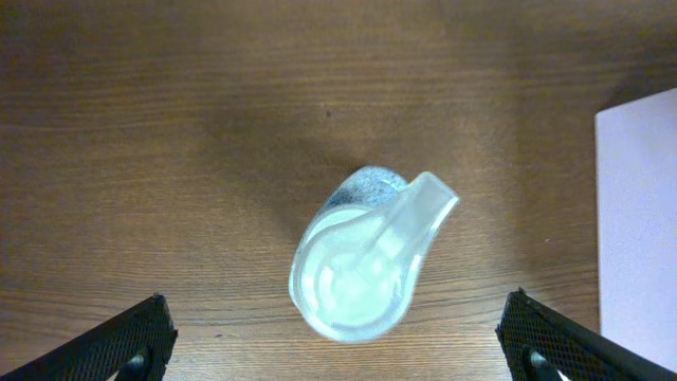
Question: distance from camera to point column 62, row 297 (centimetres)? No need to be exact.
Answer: 28 centimetres.

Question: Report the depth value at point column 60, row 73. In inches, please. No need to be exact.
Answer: 11 inches.

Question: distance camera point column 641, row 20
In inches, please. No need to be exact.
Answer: 10 inches.

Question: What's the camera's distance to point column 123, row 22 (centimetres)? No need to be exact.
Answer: 27 centimetres.

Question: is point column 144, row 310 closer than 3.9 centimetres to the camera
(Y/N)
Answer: N.

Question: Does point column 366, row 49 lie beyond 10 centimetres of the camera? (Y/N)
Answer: Y.

